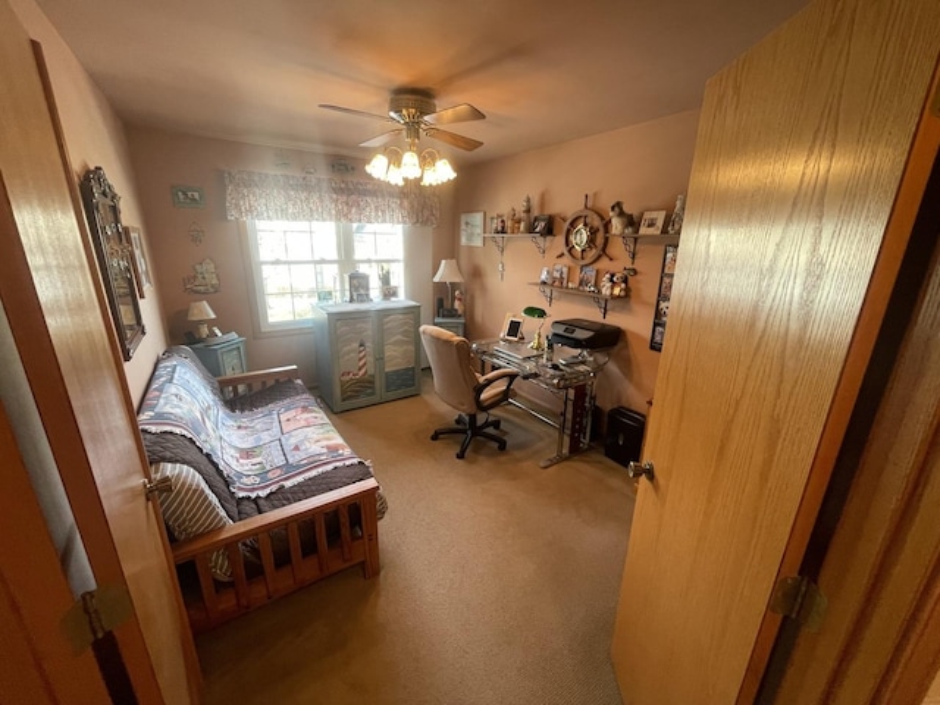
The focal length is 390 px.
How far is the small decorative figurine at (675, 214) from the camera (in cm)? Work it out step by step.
Endpoints: (681, 194), (672, 234)
Physical size: about 25.1 cm
Size in the image = sqrt((681 - 672)^2 + (234 - 194)^2) = 41 px
Distance = focal length * physical size / size in the image = 390 * 25.1 / 41 = 238.8 cm
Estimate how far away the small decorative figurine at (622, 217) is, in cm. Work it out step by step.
Endpoints: (620, 201), (620, 235)
Physical size: about 23.8 cm
Size in the image = 235 - 201 = 34 px
Distance = focal length * physical size / size in the image = 390 * 23.8 / 34 = 273.0 cm
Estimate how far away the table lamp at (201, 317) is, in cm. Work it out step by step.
Endpoints: (190, 303), (210, 334)
Physical size: about 29.7 cm
Size in the image = sqrt((210 - 190)^2 + (334 - 303)^2) = 37 px
Distance = focal length * physical size / size in the image = 390 * 29.7 / 37 = 313.1 cm
